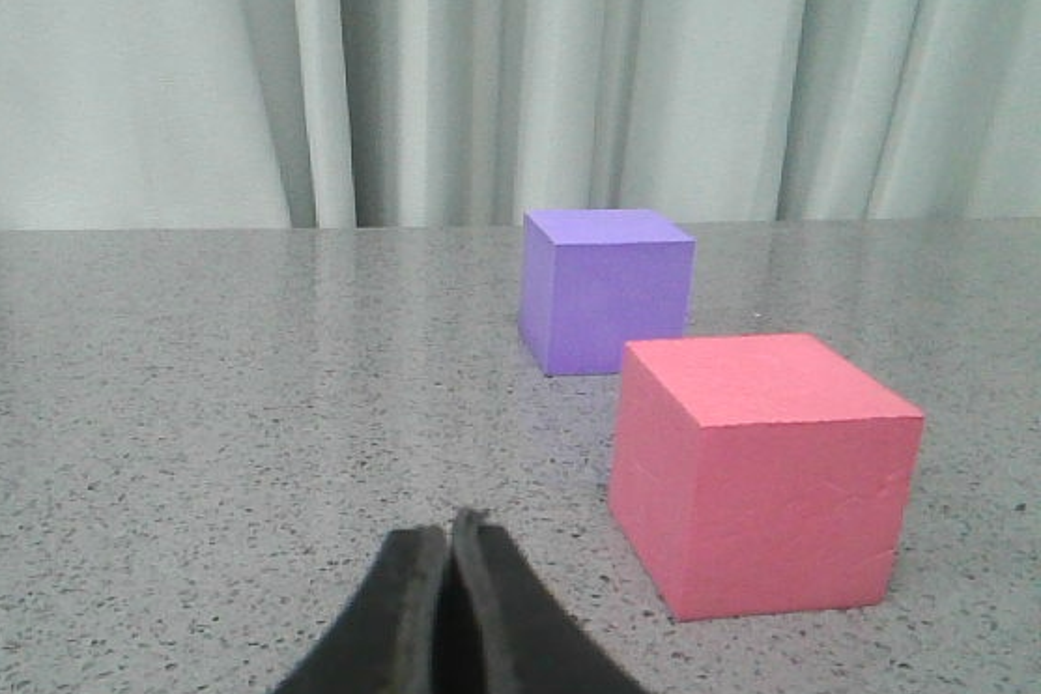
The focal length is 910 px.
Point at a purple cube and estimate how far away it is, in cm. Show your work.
Pixel: (606, 274)
Edge pixels: (522, 291), (688, 291)
Apparent span = 688 - 522 = 166 px
Real span ~ 7.6 cm
Depth = focal length * real span / apparent span = 910 * 7.6 / 166 = 41.7 cm
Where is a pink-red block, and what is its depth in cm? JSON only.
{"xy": [765, 457], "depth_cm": 23.0}
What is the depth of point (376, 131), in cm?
64.2
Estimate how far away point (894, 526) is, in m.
0.24
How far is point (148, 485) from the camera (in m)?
0.31
